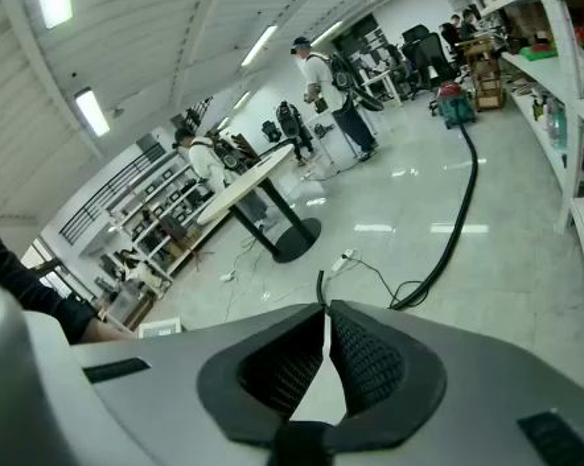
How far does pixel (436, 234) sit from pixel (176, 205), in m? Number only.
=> 4.31
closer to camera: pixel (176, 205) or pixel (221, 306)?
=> pixel (221, 306)
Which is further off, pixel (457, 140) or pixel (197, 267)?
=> pixel (197, 267)
